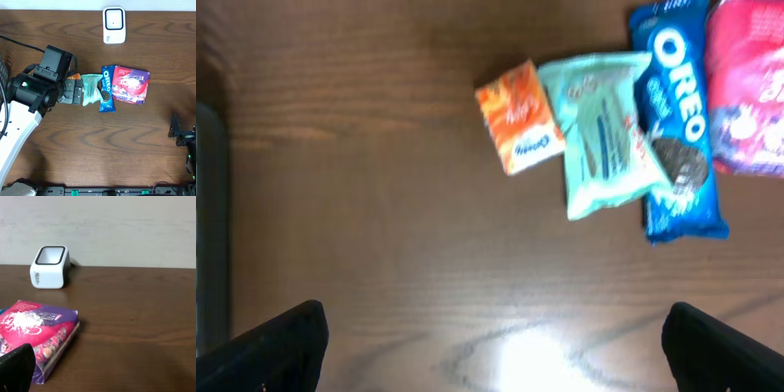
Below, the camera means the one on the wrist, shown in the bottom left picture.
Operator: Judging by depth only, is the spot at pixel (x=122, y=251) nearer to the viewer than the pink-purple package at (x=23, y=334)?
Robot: nope
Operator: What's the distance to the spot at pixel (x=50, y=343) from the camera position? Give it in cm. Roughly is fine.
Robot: approximately 26 cm
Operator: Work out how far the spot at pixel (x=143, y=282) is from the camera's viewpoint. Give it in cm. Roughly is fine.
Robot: approximately 51 cm
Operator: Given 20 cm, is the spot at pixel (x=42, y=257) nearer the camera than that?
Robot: nope
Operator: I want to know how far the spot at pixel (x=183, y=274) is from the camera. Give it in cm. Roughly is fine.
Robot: approximately 54 cm
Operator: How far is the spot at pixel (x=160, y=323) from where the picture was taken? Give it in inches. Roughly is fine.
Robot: approximately 14 in
